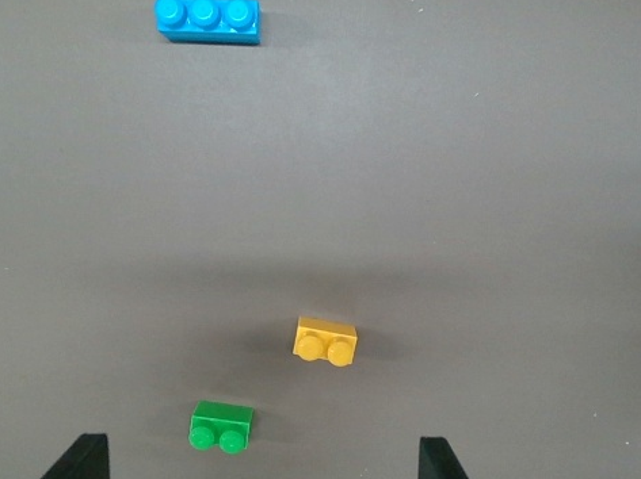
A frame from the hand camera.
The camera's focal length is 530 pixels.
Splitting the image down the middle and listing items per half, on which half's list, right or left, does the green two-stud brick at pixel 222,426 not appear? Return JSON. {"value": "right"}
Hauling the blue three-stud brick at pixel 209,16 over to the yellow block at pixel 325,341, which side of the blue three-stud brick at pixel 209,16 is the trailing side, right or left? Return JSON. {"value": "left"}
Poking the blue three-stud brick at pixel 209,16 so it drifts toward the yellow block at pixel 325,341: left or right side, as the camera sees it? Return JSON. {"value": "left"}
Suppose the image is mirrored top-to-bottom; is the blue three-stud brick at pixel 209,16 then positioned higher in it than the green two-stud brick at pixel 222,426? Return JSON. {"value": "no"}
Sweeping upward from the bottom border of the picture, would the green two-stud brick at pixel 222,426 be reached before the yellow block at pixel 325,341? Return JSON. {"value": "yes"}
